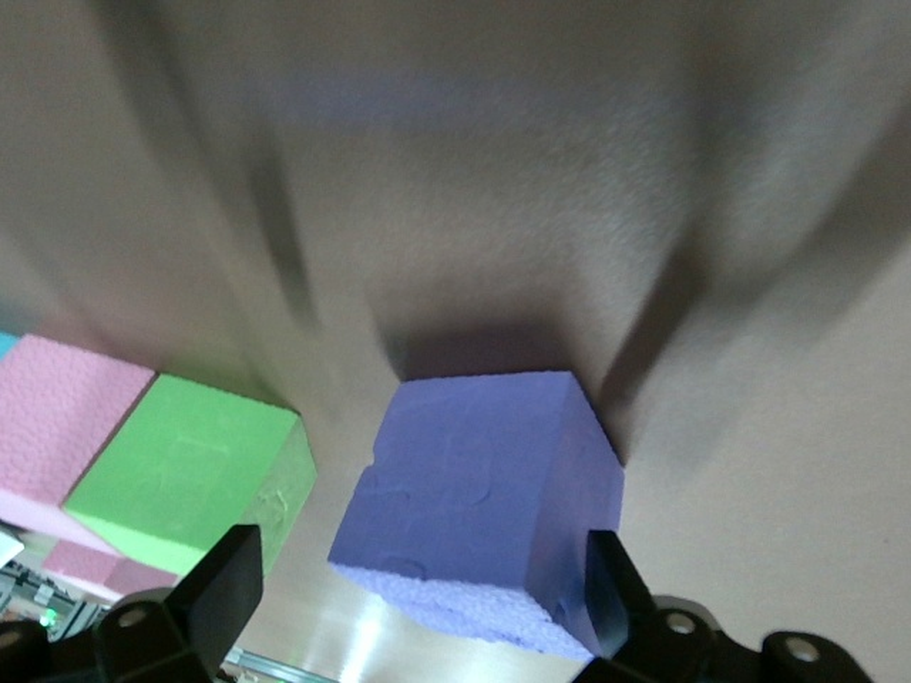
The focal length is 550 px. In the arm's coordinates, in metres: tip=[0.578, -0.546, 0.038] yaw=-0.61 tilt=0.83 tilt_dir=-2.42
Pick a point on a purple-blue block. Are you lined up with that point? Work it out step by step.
Purple-blue block: pixel (476, 505)
Spot straight below the gripper: (425, 556)
Error right in the image ≈ 0.015 m
Error up in the image ≈ 0.040 m
Image right, in the arm's axes = (cos(yaw), sin(yaw)) = (cos(-0.61), sin(-0.61)) = (0.820, -0.573)
Image up, in the arm's axes = (-sin(yaw), cos(yaw)) = (0.573, 0.820)
Move = error right × image right + error up × image up = 0.015 × (0.820, -0.573) + 0.040 × (0.573, 0.820) = (0.035, 0.024) m
New position = tip + move = (0.578, -0.546) + (0.035, 0.024) = (0.613, -0.522) m
Length of the move = √(0.035² + 0.024²) = 0.042 m
Lined up (within 0.02 m)? 0.042 ≥ 0.02, so no
